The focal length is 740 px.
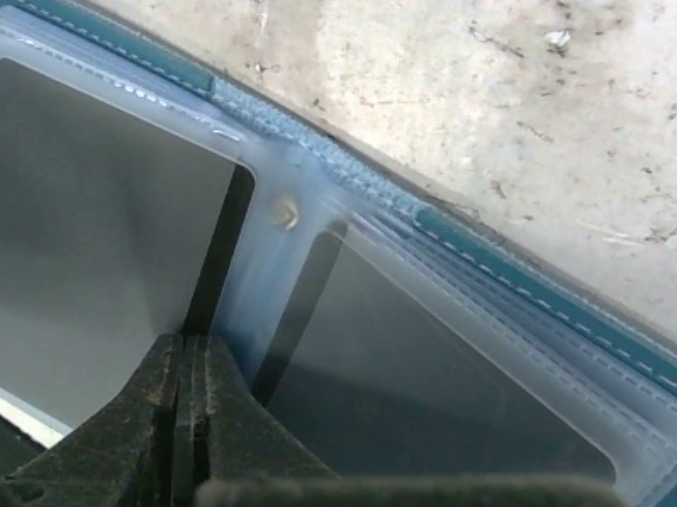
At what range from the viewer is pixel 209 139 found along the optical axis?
0.124 meters

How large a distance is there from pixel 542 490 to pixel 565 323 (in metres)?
0.078

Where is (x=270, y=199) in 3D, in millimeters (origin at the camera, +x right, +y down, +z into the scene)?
(-12, -9, 124)

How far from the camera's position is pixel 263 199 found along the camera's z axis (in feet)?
0.410

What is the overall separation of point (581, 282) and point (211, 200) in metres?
0.061

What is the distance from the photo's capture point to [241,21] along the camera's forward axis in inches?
4.84

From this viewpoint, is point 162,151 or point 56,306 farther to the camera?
point 56,306

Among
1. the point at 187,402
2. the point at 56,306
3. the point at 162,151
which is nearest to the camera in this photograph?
the point at 187,402

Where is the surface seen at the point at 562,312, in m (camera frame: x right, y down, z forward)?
(0.031, 0.008, 0.109)

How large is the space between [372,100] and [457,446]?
56 mm

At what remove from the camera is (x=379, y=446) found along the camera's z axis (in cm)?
12.7

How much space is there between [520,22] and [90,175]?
0.079 meters

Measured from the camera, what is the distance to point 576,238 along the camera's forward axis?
11.0 centimetres

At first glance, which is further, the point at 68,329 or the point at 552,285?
the point at 68,329

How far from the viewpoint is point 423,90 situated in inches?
4.43

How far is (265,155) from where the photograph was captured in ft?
0.401

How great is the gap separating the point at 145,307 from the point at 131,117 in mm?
38

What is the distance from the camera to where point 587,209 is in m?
0.108

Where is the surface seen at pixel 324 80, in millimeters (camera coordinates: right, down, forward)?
(-3, -28, 119)

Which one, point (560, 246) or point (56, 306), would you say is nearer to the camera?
point (560, 246)

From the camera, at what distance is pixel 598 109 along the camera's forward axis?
0.103 metres

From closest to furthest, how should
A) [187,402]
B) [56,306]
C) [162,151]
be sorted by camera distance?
[187,402] < [162,151] < [56,306]
